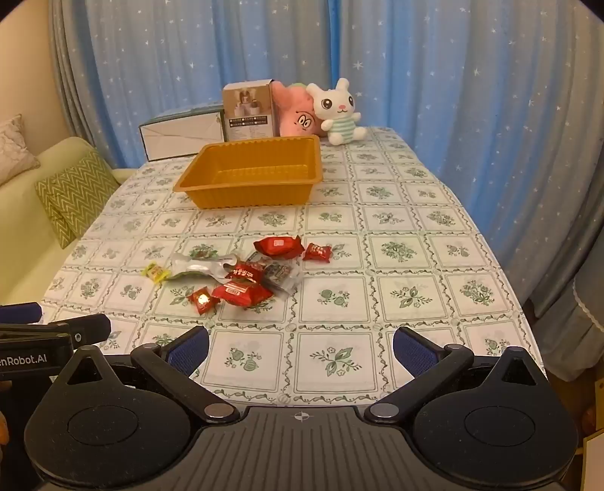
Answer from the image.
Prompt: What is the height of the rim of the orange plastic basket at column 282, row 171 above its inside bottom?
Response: 6 cm.

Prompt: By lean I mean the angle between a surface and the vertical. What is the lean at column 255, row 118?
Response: 1 degree.

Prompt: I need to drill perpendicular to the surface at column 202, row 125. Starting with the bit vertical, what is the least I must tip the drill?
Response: 87 degrees.

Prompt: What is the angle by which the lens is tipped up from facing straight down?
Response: 49 degrees.

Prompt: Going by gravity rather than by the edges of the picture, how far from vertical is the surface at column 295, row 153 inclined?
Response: 9 degrees.

